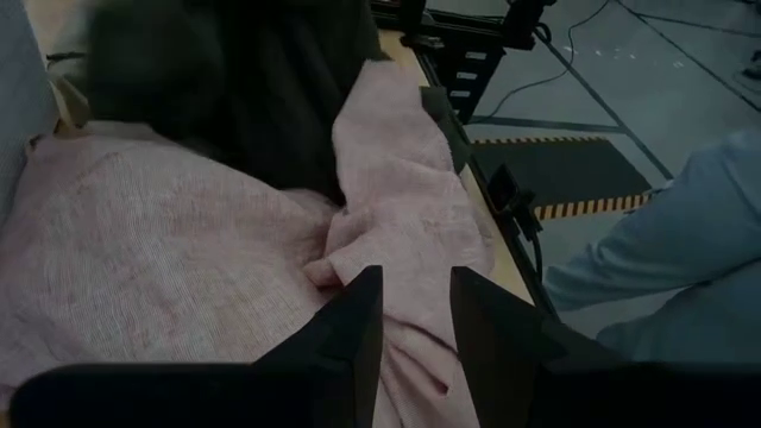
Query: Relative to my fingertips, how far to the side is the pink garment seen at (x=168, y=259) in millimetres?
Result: 132 mm left
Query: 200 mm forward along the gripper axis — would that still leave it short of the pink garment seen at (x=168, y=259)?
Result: no
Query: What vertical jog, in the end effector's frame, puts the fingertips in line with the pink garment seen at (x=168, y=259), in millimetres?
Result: 41 mm down
